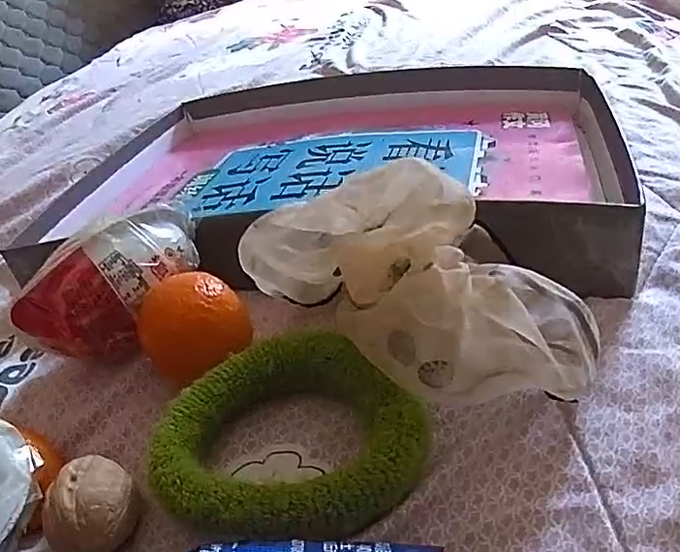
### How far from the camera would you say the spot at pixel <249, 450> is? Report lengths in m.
0.173m from the camera.

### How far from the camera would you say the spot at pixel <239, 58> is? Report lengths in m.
0.652m from the camera.

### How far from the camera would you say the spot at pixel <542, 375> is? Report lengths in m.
0.141m from the camera.

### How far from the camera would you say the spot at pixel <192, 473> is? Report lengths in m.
0.147m from the camera.

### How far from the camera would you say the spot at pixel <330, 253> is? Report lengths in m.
0.155m from the camera.

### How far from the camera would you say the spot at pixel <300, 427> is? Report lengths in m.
0.174m from the camera.

